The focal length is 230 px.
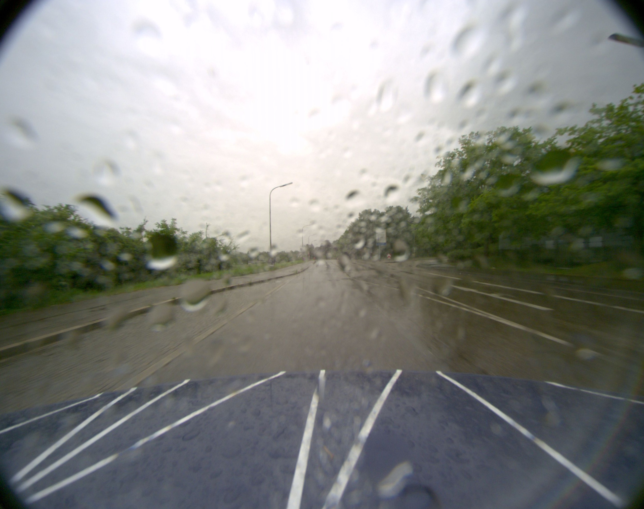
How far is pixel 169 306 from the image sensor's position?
7.91 metres

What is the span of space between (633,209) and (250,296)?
719 inches

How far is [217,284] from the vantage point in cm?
1264

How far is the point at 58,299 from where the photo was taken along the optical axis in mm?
7715

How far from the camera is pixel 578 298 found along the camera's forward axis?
6647 mm

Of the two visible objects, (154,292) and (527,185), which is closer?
(154,292)

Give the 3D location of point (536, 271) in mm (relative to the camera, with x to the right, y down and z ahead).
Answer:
(12643, 857, 13427)

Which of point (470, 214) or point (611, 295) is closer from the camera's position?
point (611, 295)

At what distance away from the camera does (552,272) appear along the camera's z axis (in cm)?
1227

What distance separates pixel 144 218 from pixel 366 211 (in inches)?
2676

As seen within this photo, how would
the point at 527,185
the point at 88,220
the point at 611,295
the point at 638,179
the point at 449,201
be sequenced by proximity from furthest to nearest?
the point at 449,201, the point at 527,185, the point at 88,220, the point at 638,179, the point at 611,295

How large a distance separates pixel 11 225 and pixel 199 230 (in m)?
20.2

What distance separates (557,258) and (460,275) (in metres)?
17.5

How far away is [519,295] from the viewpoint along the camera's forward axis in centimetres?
1779

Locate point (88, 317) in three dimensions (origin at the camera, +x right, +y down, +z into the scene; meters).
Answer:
(-6.56, 1.69, 6.34)

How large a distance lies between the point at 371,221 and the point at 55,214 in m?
72.7

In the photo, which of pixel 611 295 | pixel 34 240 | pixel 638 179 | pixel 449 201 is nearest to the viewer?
pixel 611 295

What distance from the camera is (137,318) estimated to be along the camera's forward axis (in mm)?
6586

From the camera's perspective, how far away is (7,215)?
6.83 meters

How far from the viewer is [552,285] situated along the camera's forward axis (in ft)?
30.5

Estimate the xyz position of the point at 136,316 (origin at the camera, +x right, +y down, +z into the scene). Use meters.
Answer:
(-5.46, 1.74, 6.62)

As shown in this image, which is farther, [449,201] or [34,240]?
[449,201]

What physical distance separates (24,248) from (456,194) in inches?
1148
